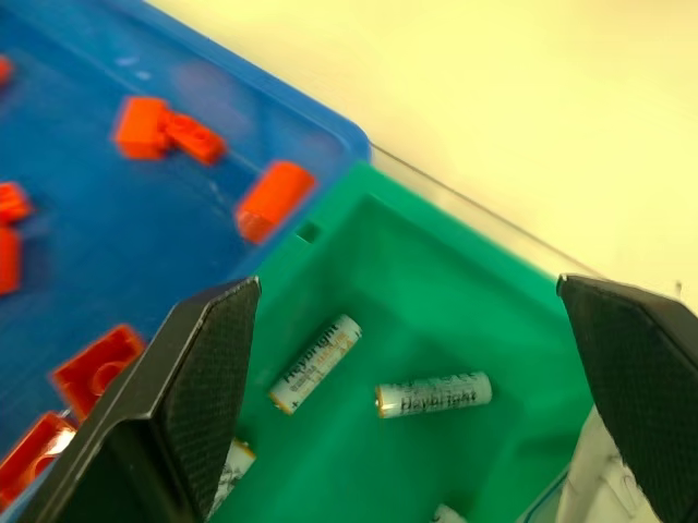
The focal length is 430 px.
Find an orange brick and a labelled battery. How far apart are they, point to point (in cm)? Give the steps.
Orange brick: at (142, 138), depth ≈ 23.4 cm
Labelled battery: at (241, 458), depth ≈ 17.5 cm
Gap in the image plane ≈ 16.3 cm
Depth gap = 23.4 − 17.5 = 5.9 cm
Distance = √(gap in the image plane² + depth gap²) = √(16.3² + 5.9²) = 17.3 cm
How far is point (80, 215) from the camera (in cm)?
22.5
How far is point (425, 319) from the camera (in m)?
0.20
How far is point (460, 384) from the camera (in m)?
0.19
